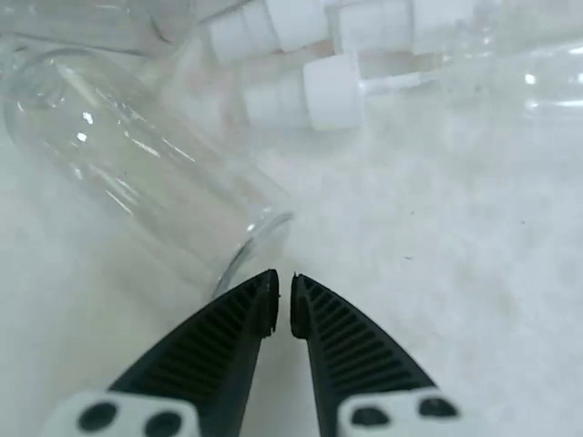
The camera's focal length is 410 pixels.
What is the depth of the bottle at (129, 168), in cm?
15.0
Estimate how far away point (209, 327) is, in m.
0.103
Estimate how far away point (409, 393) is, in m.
0.080
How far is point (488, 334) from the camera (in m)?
0.128
